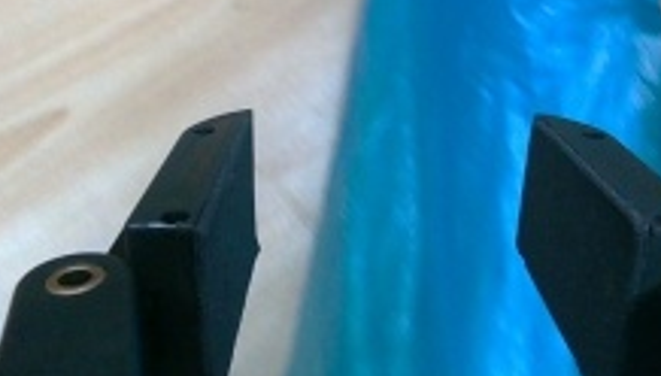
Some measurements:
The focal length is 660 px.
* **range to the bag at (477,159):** 195 mm
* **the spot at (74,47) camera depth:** 203 mm
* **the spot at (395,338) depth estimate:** 170 mm
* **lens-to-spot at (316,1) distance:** 218 mm
